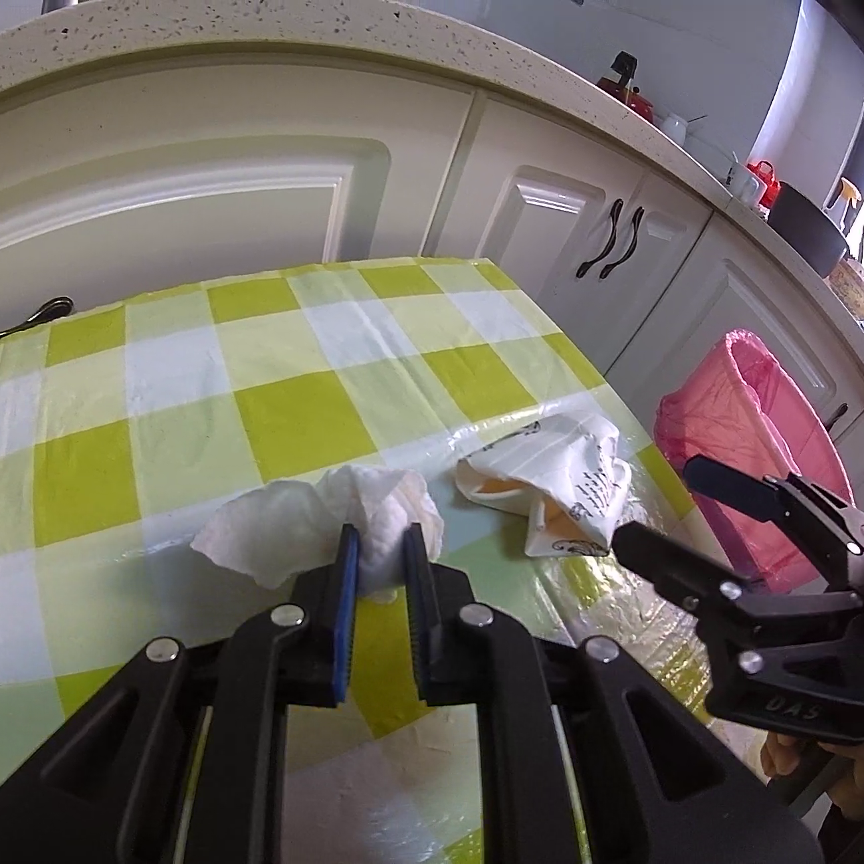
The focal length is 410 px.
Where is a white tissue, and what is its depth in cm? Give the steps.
Pixel: (275, 532)
Edge pixels: (208, 519), (442, 535)
Size in pixels = √((442 − 208)² + (535 − 519)²) = 235 px
Real size ≈ 7.8 cm
Distance from the camera = focal length × real size / size in pixels = 410 × 7.8 / 235 = 13.6 cm
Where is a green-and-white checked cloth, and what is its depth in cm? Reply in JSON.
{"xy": [35, 487], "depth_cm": 14.2}
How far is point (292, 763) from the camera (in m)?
0.108
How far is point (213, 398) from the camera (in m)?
0.194
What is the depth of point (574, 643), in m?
0.156
